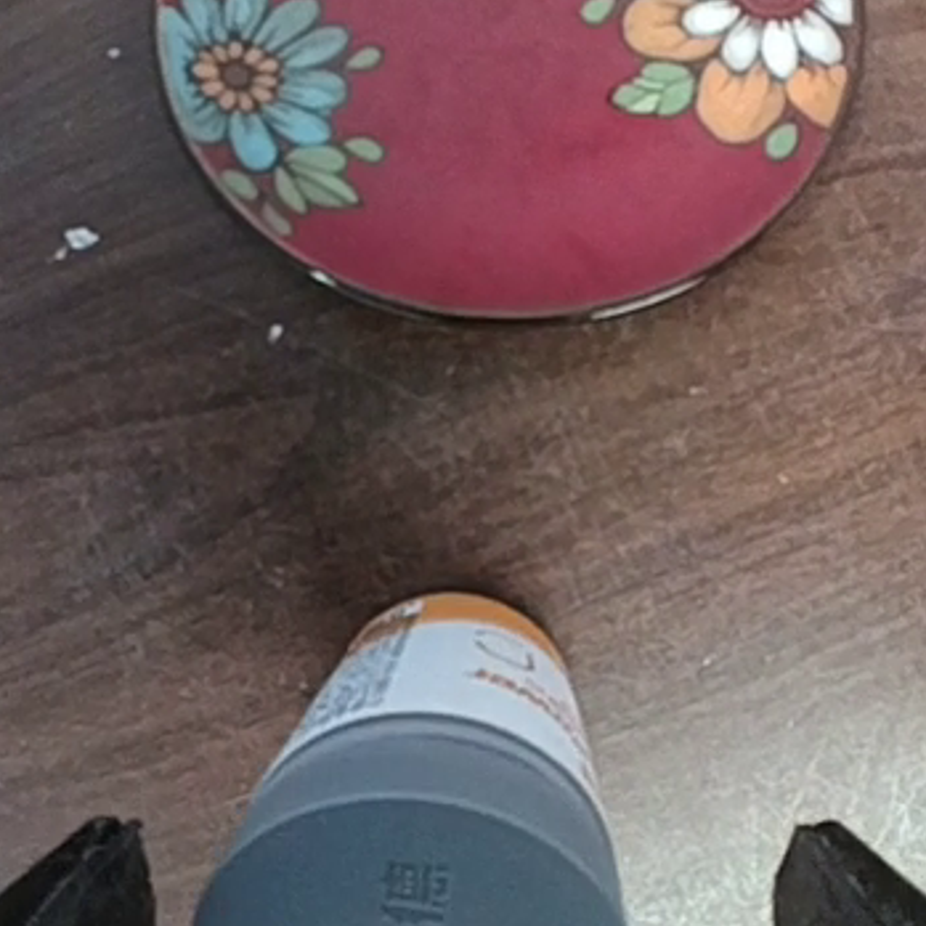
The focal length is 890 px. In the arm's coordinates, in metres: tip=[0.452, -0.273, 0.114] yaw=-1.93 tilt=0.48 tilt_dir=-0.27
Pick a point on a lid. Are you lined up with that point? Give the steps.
Lid: at (513, 19)
Spot straight below the gripper: (466, 879)
Gap right in the picture ≈ 0.006 m
Gap up in the picture ≈ 0.148 m
Picture right, in the arm's axes = (cos(yaw), sin(yaw)) = (cos(-1.93), sin(-1.93)) = (-0.352, -0.936)
Picture up, in the arm's axes = (-sin(yaw), cos(yaw)) = (0.936, -0.352)
Move = gap right × picture right + gap up × picture up = 0.006 × (-0.352, -0.936) + 0.148 × (0.936, -0.352) = (0.136, -0.058) m
Goal = tip + move = (0.452, -0.273) + (0.136, -0.058) = (0.588, -0.331) m
Length of the move = √(0.136² + (-0.058)²) = 0.148 m
Lined up (within 0.02 m)? 0.148 ≥ 0.02, so no
